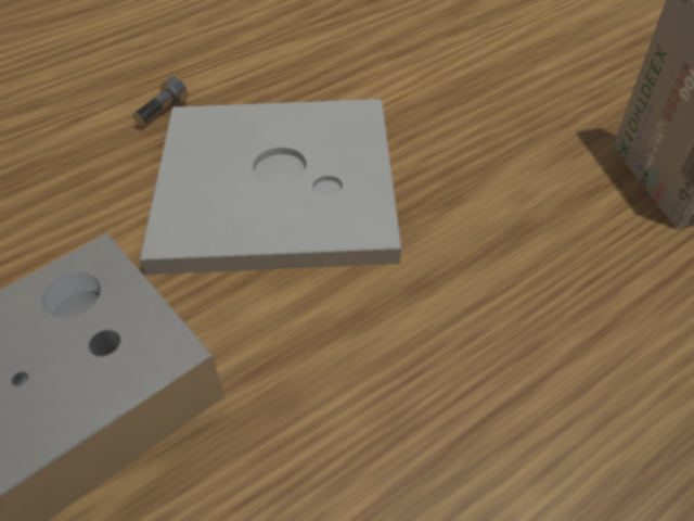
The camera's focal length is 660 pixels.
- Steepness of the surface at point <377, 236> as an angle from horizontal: 0 deg
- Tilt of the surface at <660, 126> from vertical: 0 deg
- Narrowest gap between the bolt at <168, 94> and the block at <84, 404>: 11 centimetres
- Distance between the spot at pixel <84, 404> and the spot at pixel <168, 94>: 21 centimetres
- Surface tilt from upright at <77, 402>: 90 deg
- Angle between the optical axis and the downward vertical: 41 deg
